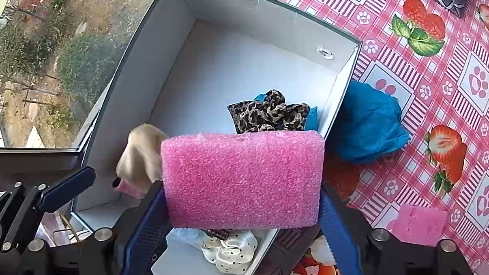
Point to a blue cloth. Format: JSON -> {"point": [369, 121]}
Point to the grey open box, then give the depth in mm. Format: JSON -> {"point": [263, 16], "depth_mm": 235}
